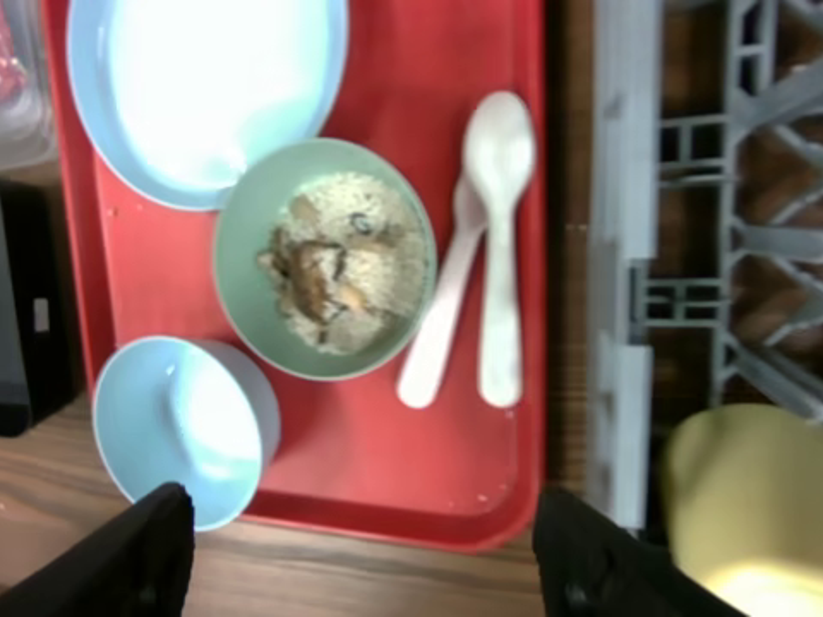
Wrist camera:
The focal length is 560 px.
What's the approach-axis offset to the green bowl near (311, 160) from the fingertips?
It's 8.7 in.
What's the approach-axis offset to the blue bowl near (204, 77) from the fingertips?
It's 11.3 in.
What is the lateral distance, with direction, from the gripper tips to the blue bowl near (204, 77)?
About 3.8 in left, I think.
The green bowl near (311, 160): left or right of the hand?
Left, I think.
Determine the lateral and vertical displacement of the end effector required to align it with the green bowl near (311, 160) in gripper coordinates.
The gripper should go 1.1 in left and 0.8 in up.
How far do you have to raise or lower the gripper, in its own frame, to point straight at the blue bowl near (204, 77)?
The gripper's vertical error to the blue bowl near (204, 77), expressed in its own frame, is 2.3 in up.
